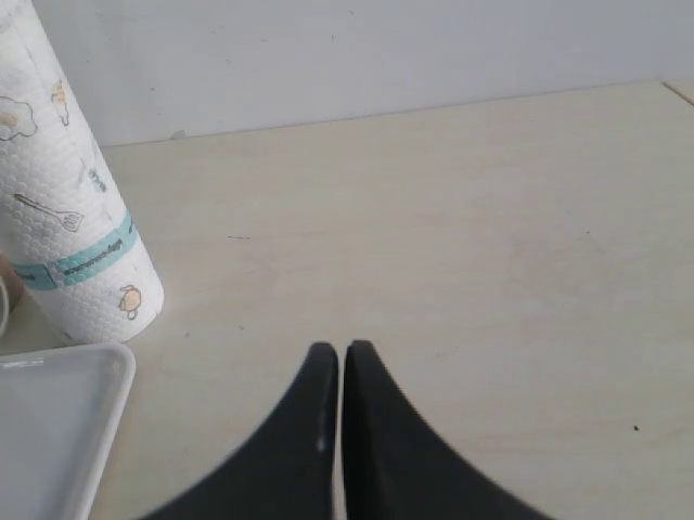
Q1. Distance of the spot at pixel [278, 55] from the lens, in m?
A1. Looks like 0.630 metres.

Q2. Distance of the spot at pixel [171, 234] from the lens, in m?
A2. Looks like 0.512 metres.

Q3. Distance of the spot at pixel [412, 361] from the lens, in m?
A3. Looks like 0.349 metres.

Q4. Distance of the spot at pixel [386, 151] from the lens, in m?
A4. Looks like 0.598 metres.

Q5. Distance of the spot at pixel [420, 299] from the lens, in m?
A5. Looks like 0.396 metres.

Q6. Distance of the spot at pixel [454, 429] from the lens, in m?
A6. Looks like 0.305 metres.

